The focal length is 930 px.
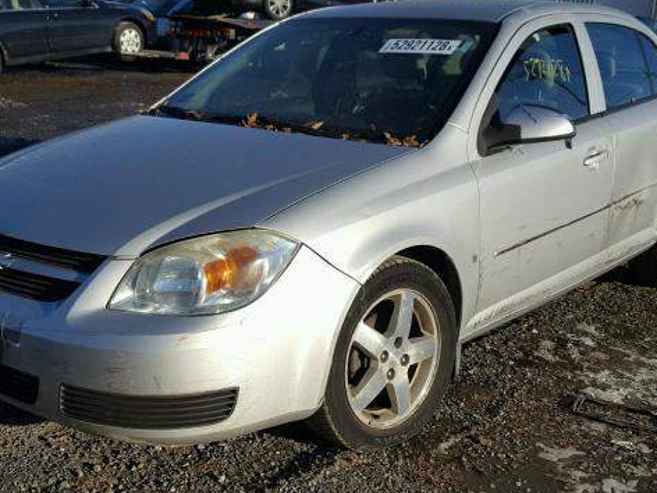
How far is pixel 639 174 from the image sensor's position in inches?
188

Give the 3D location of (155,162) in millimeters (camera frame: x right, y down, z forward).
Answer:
(-664, -323, 3535)

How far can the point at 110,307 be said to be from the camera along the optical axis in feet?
9.33

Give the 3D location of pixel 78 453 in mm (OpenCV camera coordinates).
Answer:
(-884, 731, 3288)

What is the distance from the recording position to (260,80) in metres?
4.46

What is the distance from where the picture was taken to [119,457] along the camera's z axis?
10.8 feet

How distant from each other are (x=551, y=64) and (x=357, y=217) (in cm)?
173

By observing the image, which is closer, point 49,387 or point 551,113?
point 49,387

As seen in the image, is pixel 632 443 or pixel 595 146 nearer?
pixel 632 443

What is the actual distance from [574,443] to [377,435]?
790 mm

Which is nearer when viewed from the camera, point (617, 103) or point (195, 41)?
point (617, 103)

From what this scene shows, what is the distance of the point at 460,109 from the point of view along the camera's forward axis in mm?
3745

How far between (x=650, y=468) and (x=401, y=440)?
0.90 m

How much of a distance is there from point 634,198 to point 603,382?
3.52 ft

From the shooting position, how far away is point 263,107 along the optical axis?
419 centimetres

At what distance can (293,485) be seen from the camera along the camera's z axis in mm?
3142

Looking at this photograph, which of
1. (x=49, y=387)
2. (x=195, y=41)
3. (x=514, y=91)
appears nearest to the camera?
(x=49, y=387)

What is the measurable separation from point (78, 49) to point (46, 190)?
42.3ft

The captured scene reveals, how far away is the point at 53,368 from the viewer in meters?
2.85

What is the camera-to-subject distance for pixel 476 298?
147 inches

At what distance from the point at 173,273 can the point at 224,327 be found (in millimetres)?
250

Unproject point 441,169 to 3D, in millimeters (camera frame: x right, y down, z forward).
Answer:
(433, -295, 3555)

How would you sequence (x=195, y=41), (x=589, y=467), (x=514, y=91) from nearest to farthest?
(x=589, y=467), (x=514, y=91), (x=195, y=41)
